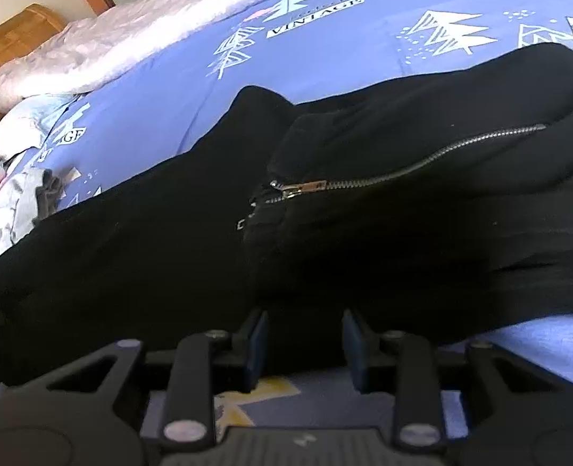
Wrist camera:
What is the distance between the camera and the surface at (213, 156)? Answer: 33.2 cm
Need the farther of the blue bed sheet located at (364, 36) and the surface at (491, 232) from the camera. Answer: the blue bed sheet located at (364, 36)
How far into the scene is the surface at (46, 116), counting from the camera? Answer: 102.0 cm
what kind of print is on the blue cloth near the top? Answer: it has white tree shapes and some white lettering printed on it.
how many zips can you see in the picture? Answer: just one
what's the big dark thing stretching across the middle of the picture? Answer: it's a piece of black clothing or fabric lying spread out.
